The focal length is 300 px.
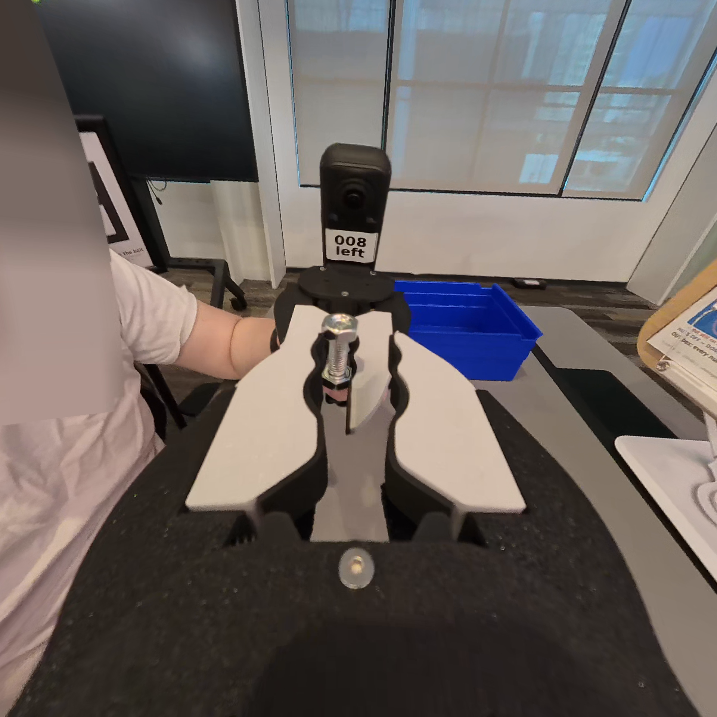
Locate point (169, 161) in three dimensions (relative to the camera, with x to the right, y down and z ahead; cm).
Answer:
(-87.8, -91.5, 139.7)

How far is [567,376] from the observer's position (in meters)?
0.541

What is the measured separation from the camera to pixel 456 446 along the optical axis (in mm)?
75

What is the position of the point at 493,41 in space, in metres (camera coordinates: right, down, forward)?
(0.955, -2.248, 2.134)

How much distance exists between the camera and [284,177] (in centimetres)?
257.3

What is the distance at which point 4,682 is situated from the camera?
25.7 centimetres

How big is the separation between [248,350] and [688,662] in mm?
530

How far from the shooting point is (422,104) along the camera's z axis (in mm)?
2337

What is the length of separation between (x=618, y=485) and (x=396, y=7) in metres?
3.069

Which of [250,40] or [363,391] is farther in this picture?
[250,40]

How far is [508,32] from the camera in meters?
2.108

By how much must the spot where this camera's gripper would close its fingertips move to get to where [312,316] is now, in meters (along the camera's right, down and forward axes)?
(-0.030, -0.018, 0.054)

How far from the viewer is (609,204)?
2.597 m

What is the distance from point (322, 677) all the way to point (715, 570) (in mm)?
460

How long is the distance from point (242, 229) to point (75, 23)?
146.4 cm

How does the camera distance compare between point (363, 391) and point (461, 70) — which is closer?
point (363, 391)

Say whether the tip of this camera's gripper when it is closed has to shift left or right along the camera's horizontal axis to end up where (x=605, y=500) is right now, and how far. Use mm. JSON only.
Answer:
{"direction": "right", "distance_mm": 289}

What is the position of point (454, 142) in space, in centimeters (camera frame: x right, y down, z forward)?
(78.7, -176.9, 246.3)

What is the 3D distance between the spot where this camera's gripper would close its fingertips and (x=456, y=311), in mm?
563

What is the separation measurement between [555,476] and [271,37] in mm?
3130

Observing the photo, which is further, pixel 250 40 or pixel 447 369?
pixel 250 40

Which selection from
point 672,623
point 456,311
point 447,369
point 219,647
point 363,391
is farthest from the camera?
point 456,311

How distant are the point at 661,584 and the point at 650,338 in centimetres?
26.0

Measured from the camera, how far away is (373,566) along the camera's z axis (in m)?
0.049

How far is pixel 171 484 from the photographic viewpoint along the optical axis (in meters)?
0.065

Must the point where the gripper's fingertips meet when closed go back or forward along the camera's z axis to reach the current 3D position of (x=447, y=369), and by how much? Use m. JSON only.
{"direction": "back", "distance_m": 0.041}

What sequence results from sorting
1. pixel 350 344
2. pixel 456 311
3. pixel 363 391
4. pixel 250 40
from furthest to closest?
pixel 250 40, pixel 456 311, pixel 350 344, pixel 363 391
